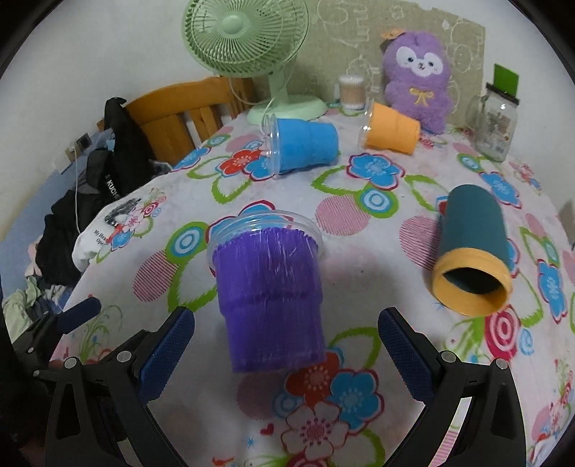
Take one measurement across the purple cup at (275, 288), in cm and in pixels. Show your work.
Physical size ≈ 5.7 cm
Endpoints: (217, 291), (321, 286)
Apparent size = √((321 - 217)² + (291 - 286)²) = 104 px
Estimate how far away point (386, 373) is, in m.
0.118
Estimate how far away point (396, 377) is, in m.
0.115
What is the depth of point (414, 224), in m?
0.188
